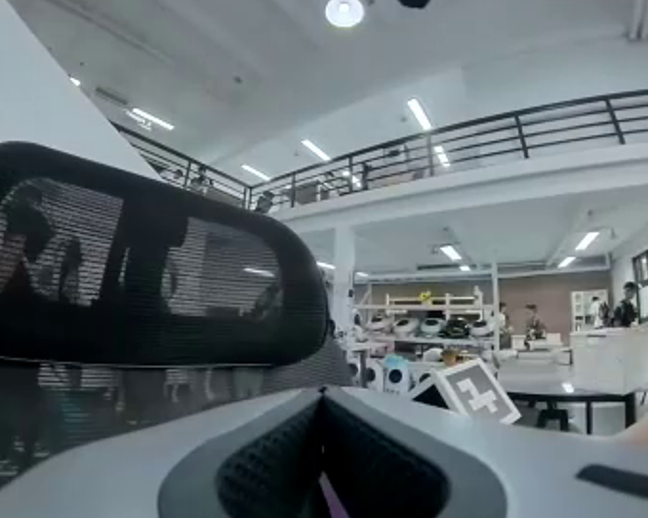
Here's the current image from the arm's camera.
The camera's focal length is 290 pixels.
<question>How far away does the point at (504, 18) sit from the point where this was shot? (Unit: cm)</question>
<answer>Roughly 314.3 cm from the viewpoint.</answer>
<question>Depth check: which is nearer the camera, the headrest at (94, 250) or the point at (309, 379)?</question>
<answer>The headrest at (94, 250) sits closer.</answer>
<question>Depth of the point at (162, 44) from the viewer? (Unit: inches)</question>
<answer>About 170.6 in.</answer>
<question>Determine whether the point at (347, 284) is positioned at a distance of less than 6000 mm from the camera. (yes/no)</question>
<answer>Yes.</answer>
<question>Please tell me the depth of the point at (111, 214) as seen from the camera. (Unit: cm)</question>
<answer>Somewhere near 19.7 cm.</answer>
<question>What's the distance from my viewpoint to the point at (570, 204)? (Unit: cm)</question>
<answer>282.8 cm.</answer>
